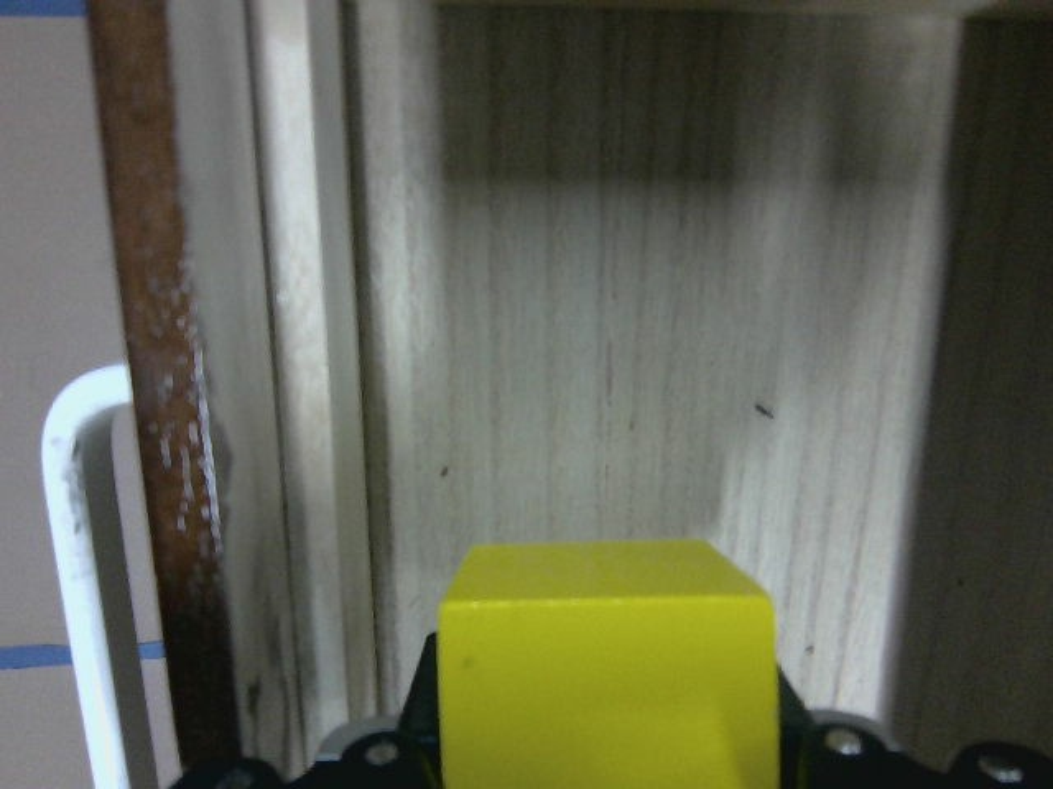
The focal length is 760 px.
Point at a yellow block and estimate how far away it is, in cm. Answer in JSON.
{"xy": [604, 664], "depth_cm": 11.6}
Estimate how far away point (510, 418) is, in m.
0.174
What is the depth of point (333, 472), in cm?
13.5
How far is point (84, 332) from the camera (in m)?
0.277
